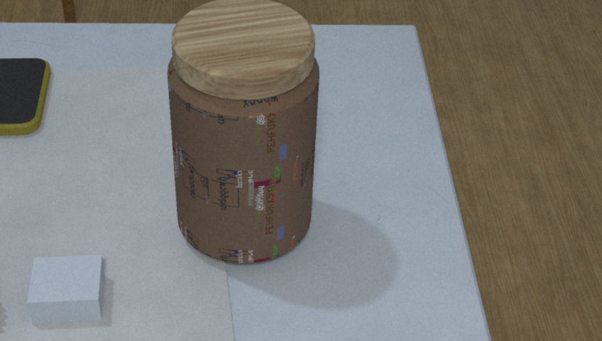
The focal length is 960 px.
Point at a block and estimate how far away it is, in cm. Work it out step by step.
Location: (66, 289)
Endpoints: (29, 291), (104, 287)
Size in pixels = sqrt((104 - 29)^2 + (291 - 287)^2) = 75 px
Real size: about 3.4 cm
Depth = focal length * real size / size in pixels = 960 * 3.4 / 75 = 43.5 cm
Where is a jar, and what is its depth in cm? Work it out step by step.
Location: (243, 128)
Endpoints: (171, 131), (315, 131)
Size in pixels = 315 - 171 = 144 px
Real size: about 6.7 cm
Depth = focal length * real size / size in pixels = 960 * 6.7 / 144 = 44.7 cm
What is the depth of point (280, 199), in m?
0.452
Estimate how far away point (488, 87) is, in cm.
218.6
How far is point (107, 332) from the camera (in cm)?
44.6
